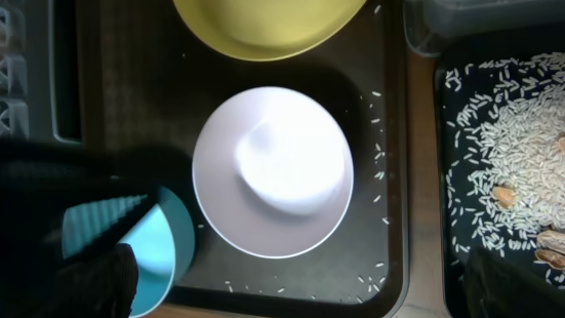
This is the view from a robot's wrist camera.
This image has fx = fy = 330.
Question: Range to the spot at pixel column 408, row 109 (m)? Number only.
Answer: 0.241

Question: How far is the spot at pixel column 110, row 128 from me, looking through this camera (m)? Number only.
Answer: 0.335

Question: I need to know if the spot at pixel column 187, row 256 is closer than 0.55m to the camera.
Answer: Yes

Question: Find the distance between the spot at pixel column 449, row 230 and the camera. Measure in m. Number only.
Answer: 0.237

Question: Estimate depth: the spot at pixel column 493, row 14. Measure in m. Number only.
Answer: 0.173

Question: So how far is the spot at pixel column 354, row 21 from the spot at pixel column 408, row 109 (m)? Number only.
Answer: 0.079

